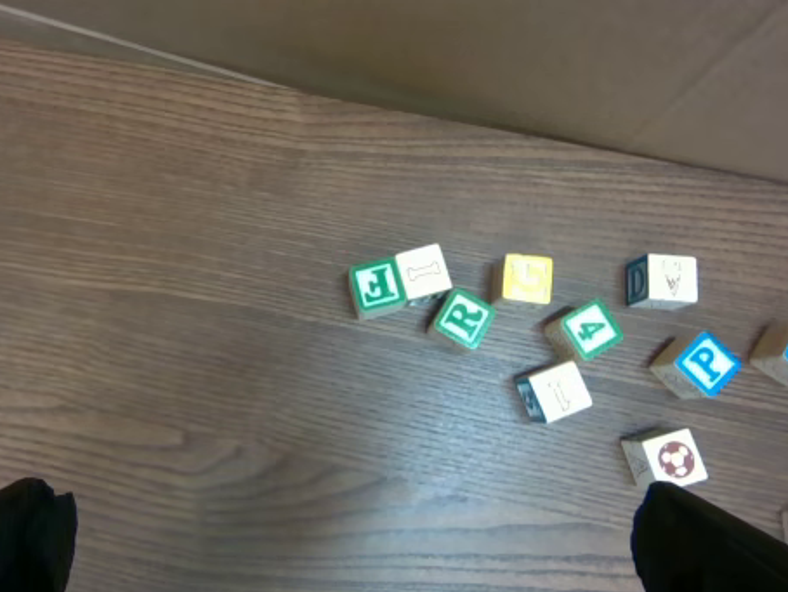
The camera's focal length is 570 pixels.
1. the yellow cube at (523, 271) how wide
3.5 centimeters wide.
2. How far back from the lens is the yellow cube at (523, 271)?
It's 35.6 centimeters away.
